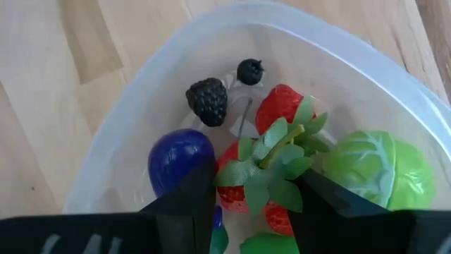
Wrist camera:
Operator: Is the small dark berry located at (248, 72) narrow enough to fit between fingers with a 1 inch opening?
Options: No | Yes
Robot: Yes
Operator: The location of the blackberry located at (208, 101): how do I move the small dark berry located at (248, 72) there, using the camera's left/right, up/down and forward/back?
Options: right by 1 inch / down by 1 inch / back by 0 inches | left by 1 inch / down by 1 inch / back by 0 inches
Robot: left by 1 inch / down by 1 inch / back by 0 inches
